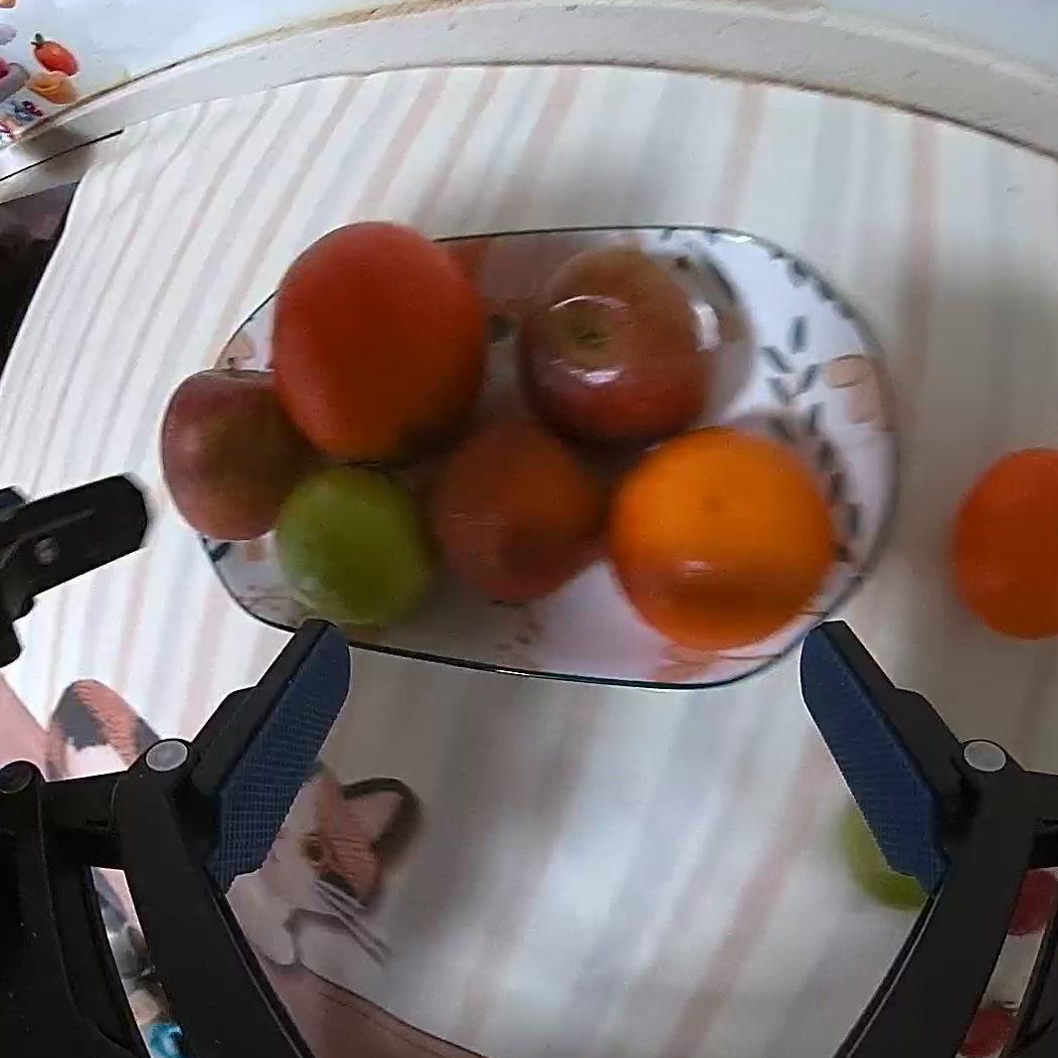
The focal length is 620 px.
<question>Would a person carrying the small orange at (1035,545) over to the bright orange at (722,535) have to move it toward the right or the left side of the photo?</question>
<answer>left</answer>
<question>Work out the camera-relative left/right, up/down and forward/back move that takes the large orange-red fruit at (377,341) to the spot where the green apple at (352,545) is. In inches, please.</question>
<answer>0.4 inches to the left, 2.4 inches down, 0.2 inches forward</answer>
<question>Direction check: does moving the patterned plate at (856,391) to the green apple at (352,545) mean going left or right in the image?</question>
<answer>left</answer>
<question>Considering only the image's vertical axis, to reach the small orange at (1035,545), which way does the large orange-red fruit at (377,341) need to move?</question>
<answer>down</answer>
